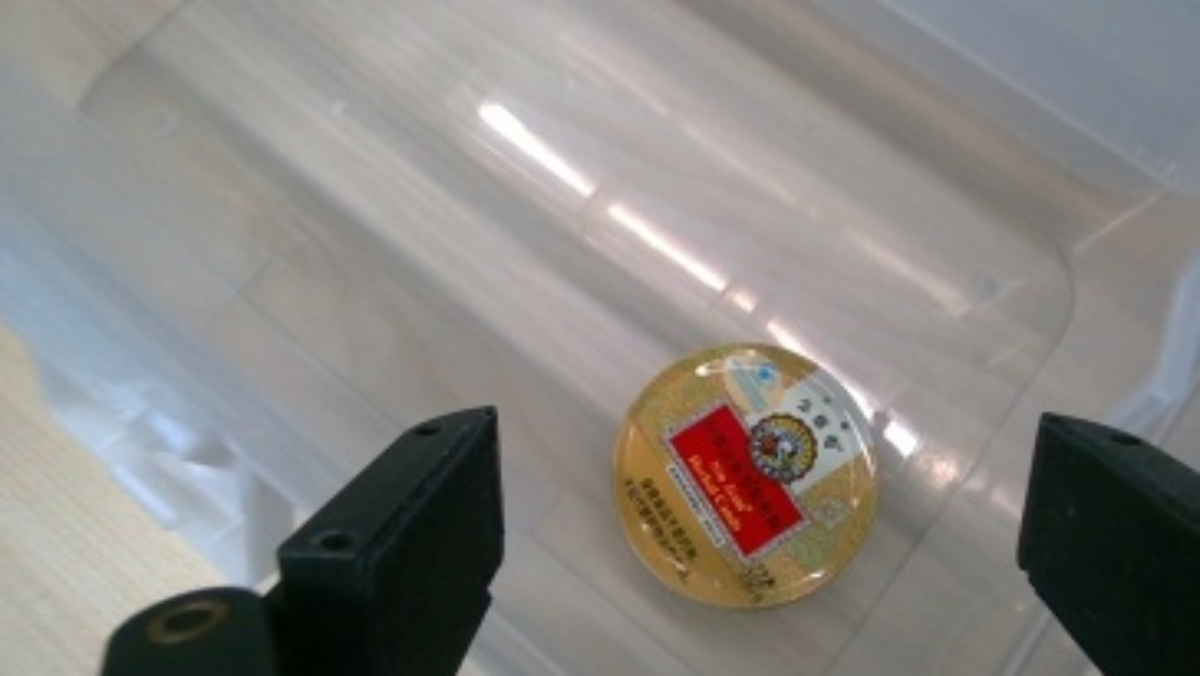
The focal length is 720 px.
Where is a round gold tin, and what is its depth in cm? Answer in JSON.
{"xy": [746, 476], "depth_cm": 18.8}
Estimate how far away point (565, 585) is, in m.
0.207
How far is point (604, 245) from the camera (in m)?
0.230
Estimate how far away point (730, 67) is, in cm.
24.4
